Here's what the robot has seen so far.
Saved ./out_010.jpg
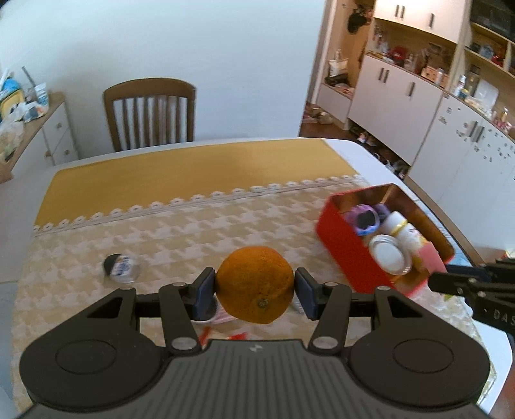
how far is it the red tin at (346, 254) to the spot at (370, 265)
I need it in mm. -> 45 mm.
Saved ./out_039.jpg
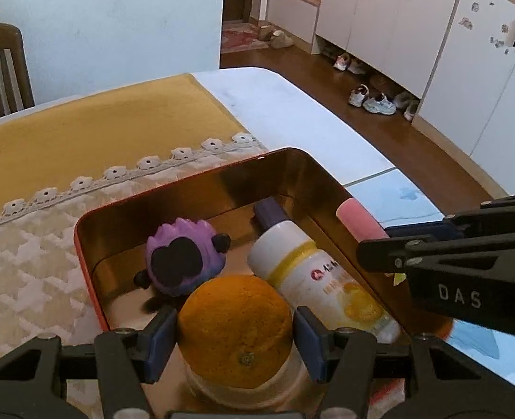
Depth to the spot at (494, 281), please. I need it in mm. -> 87 mm.
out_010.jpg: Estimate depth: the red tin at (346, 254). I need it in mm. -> 311 mm.
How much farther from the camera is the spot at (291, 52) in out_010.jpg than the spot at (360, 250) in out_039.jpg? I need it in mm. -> 850 mm.
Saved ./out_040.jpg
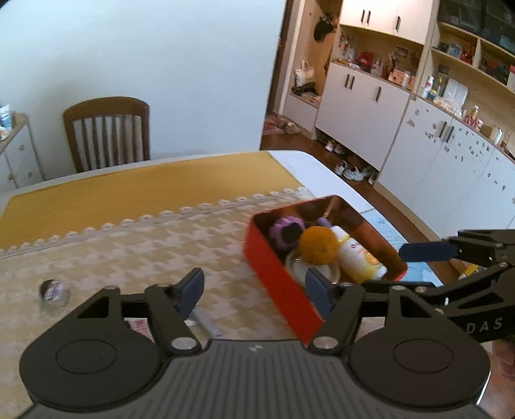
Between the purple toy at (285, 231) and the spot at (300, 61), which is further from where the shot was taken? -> The spot at (300, 61).
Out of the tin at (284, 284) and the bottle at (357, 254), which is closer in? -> The tin.
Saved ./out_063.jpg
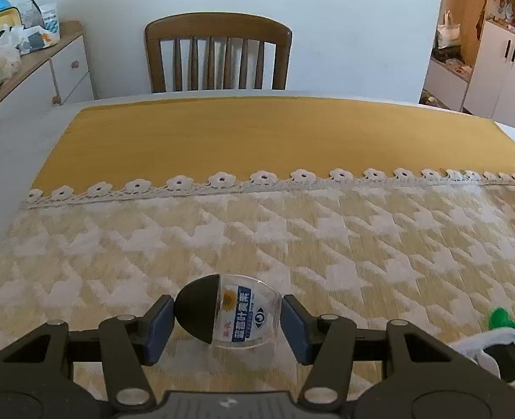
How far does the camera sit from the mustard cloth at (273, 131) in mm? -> 327 mm.
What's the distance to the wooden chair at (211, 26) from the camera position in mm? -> 836 mm.
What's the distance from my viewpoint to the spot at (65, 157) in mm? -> 280 mm.
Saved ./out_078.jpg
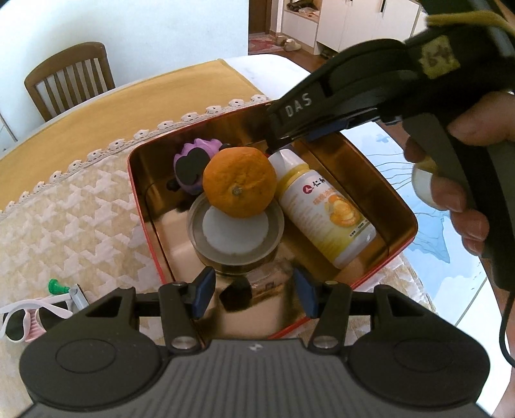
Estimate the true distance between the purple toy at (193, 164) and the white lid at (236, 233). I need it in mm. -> 66 mm.
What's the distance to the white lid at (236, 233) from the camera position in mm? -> 186 mm.
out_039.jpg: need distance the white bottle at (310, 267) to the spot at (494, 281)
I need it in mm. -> 132 mm.
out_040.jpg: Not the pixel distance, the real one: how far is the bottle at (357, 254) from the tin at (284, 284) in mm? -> 122 mm.
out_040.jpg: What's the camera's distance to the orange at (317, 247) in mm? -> 296 mm.
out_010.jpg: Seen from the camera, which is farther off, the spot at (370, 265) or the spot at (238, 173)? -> The spot at (238, 173).
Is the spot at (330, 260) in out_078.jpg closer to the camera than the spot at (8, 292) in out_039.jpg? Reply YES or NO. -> YES.
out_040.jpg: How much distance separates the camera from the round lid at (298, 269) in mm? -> 311 mm.
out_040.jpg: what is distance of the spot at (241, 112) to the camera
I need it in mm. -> 1246 mm.
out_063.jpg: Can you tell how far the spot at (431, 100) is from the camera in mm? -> 2337 mm.
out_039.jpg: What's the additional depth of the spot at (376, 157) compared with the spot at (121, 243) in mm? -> 157 mm.
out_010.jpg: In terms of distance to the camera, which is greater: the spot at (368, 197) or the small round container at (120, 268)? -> The spot at (368, 197).
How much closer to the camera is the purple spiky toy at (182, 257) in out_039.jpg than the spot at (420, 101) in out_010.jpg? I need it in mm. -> 1342 mm.
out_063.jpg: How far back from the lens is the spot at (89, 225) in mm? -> 216 mm.
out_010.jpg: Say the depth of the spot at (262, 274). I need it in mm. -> 133 mm.
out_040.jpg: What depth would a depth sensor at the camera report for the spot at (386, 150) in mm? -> 1846 mm.
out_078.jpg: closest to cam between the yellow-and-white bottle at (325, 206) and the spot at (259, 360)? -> The spot at (259, 360).
